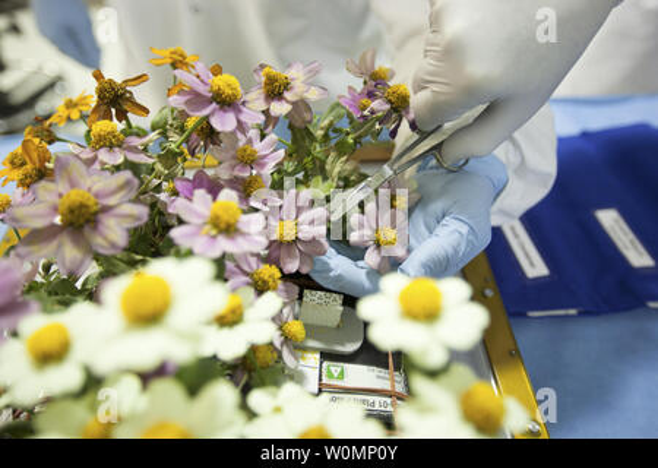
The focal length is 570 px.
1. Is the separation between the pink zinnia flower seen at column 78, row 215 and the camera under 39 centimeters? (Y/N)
Y
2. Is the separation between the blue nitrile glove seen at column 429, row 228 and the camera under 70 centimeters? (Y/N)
Y
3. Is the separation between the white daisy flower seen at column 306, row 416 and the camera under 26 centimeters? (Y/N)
Y
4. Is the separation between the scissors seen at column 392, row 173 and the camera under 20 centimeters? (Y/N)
N
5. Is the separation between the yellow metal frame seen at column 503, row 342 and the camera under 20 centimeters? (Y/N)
N
